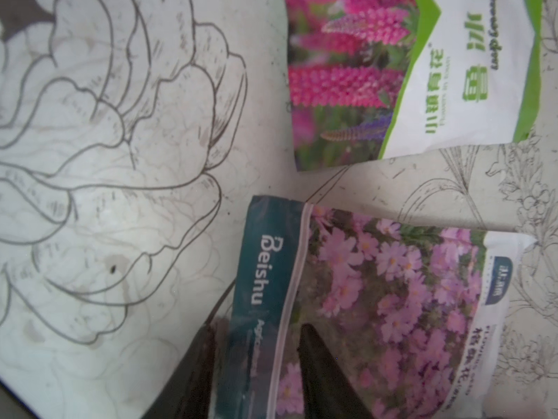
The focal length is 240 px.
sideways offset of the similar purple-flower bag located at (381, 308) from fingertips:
right 5.7 centimeters
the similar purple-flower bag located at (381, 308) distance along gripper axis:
1.6 centimeters
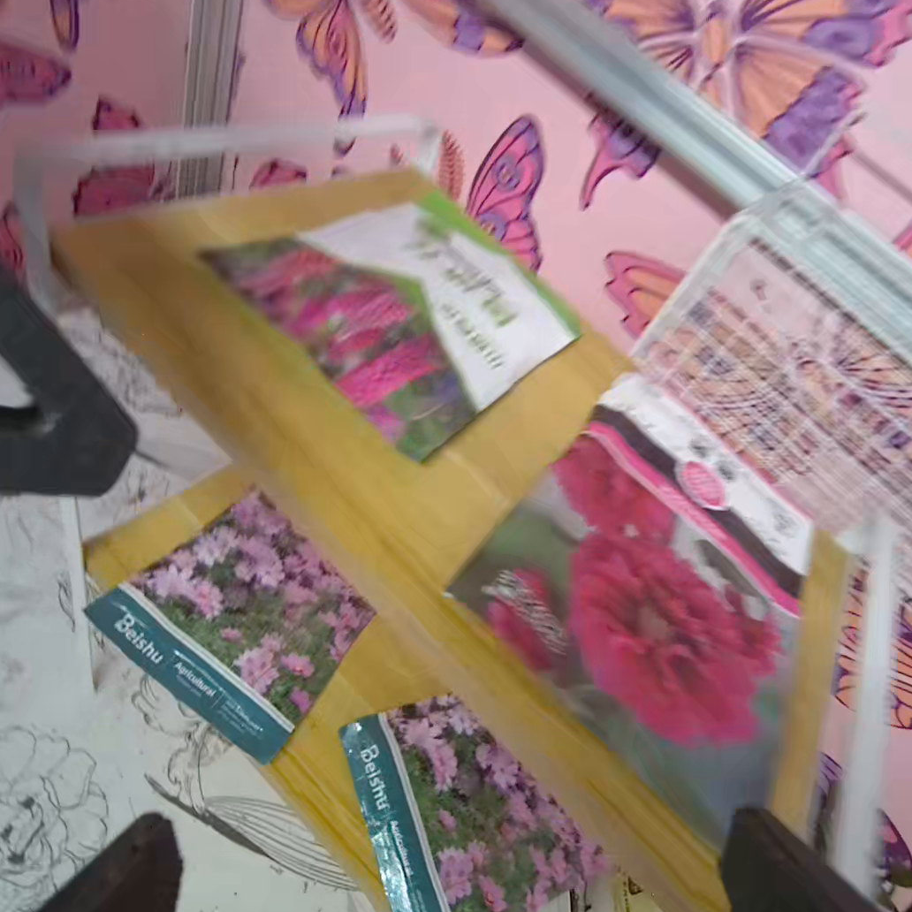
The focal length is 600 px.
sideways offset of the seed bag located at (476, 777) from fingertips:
right 1.1 centimeters
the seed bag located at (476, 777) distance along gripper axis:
16.4 centimeters
